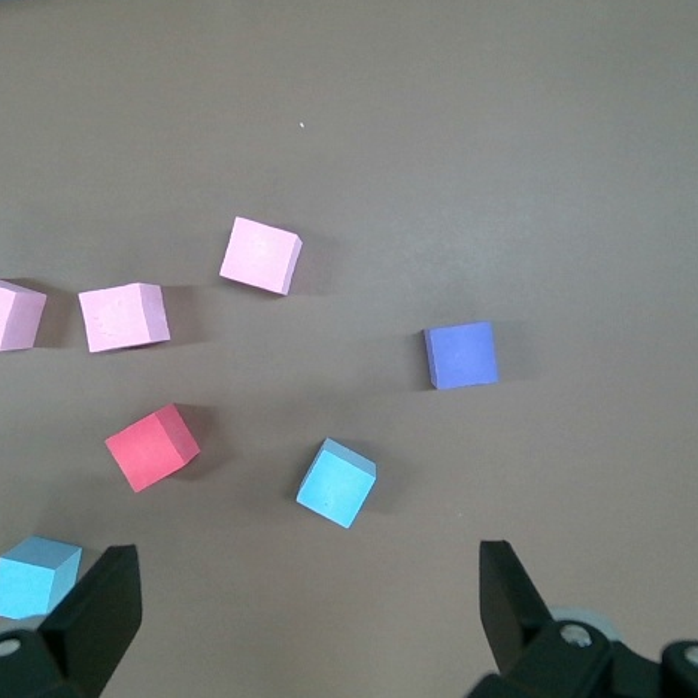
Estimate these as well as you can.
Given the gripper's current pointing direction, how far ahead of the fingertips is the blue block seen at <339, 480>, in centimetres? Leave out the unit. 39.4
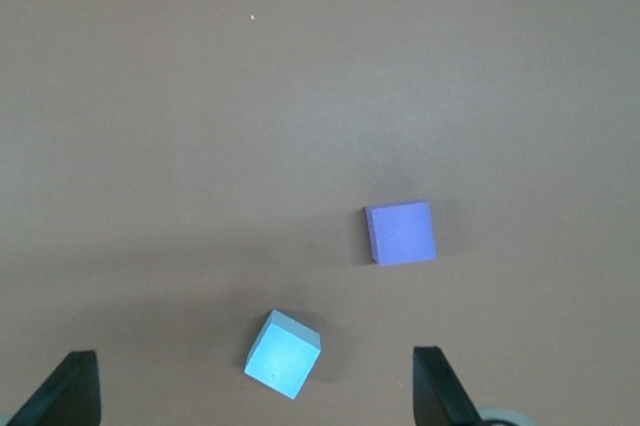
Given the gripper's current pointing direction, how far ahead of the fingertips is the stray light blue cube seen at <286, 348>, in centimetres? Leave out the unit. 36.9
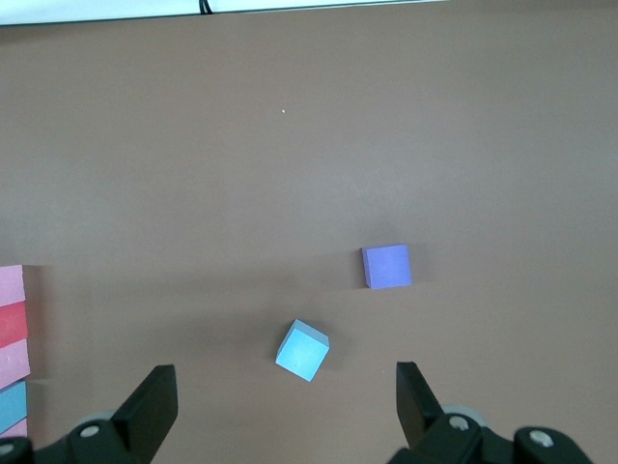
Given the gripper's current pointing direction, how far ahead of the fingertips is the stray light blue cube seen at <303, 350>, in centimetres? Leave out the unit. 37.0
